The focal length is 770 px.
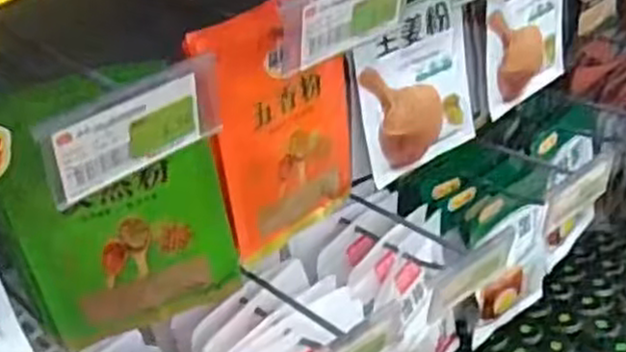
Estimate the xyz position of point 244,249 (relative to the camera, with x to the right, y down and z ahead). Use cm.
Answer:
(-4.8, 5.2, 53.4)

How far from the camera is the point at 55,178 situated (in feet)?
1.157

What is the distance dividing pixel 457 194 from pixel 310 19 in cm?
40.6

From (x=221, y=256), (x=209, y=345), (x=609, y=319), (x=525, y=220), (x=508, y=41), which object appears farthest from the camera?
(x=609, y=319)

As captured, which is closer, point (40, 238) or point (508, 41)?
point (40, 238)

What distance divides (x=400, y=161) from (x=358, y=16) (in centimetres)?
21.2

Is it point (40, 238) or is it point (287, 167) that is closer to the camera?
point (40, 238)

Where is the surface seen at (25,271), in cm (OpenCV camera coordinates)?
(-17.5, 5.8, 45.9)

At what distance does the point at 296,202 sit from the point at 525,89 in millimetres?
292

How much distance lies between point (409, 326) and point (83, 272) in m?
0.345

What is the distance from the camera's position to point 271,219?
54.4 cm

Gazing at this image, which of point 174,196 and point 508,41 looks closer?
point 174,196

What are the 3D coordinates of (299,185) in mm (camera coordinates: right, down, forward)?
(-10, 7, 549)

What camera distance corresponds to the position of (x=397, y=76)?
0.615 m

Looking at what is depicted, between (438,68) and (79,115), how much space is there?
1.185 feet

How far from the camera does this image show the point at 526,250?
2.652 ft

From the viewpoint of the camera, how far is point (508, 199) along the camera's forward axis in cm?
78.2

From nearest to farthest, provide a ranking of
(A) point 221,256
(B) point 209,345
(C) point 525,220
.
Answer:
(A) point 221,256
(B) point 209,345
(C) point 525,220

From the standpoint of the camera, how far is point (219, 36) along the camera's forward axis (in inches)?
18.59

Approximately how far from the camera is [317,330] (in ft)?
1.982

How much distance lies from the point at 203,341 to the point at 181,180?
7.97 inches

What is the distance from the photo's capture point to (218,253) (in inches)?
19.38

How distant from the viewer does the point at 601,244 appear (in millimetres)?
1043
